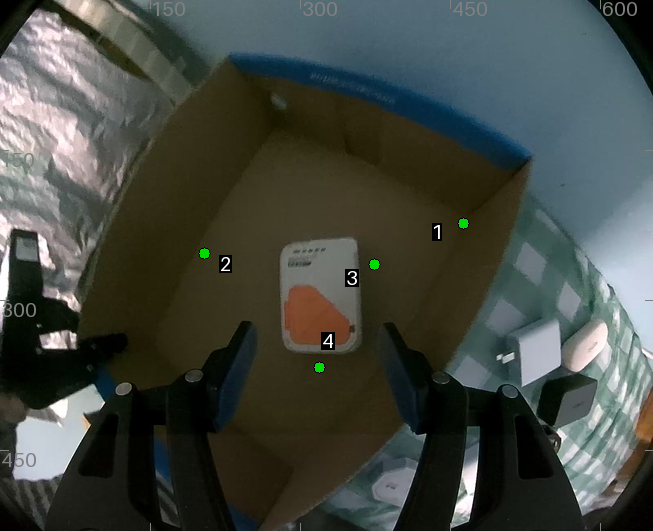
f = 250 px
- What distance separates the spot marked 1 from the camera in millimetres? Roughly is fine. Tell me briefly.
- Depth: 190 millimetres.
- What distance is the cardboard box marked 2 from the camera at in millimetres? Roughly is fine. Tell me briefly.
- Roughly 240 millimetres from the viewpoint.
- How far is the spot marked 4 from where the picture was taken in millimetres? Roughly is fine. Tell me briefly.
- Somewhere near 204 millimetres.
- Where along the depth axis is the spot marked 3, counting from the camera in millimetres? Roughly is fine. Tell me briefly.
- I'd estimate 205 millimetres.
